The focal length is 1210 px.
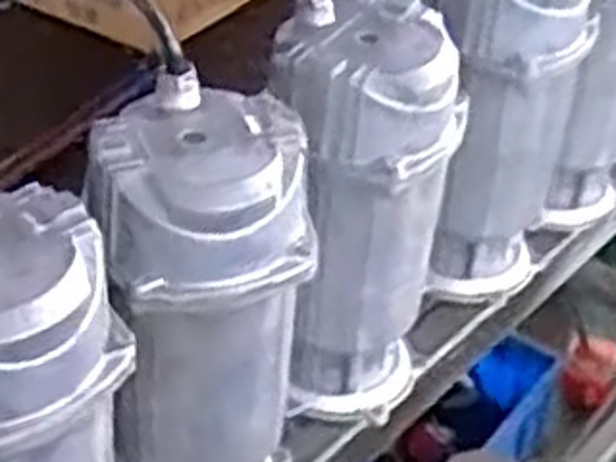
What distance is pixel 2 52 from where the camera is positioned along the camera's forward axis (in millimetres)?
1413

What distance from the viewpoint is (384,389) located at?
95.2 cm

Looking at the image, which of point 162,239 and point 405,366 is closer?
point 162,239

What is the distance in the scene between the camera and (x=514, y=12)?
2.957 feet

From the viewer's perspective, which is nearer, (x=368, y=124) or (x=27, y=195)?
(x=27, y=195)

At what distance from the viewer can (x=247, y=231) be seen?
666mm

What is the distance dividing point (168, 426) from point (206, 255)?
13.7 centimetres

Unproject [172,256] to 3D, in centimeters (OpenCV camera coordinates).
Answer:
(-7.5, 1.5, 67.6)

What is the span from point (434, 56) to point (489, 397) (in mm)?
1353

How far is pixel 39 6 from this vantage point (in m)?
1.358

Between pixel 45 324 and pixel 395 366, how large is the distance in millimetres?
428

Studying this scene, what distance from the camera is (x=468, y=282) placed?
1.045 meters

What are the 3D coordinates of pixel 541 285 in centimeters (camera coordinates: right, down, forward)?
(20.5, 4.7, 112.4)

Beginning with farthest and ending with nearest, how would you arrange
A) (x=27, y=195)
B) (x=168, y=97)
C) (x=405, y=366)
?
(x=405, y=366) > (x=168, y=97) > (x=27, y=195)

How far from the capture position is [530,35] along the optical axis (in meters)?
0.908

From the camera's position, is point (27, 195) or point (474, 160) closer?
point (27, 195)

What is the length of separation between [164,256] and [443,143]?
9.08 inches

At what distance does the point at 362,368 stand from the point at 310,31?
270 millimetres

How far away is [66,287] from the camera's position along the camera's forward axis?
581 millimetres

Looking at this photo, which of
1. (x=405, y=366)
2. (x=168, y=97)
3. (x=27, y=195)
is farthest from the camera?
(x=405, y=366)

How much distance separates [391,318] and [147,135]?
292 mm

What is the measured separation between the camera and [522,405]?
2.006 m

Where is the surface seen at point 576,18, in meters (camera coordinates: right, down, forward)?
(0.195, -0.157, 0.912)
